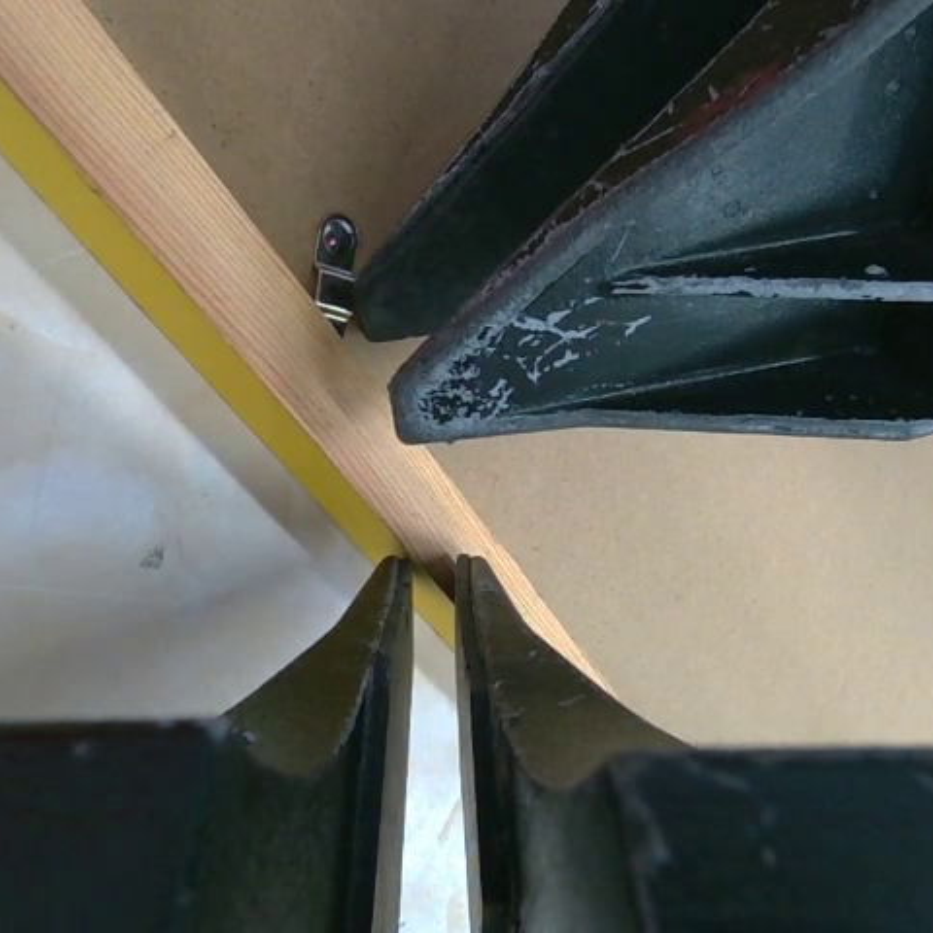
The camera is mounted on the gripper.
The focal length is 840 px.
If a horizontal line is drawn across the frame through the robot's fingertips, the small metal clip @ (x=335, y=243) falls above it.
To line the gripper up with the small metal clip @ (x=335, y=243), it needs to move 1.6 cm to the left.
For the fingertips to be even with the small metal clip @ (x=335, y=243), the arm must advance 3.7 cm.
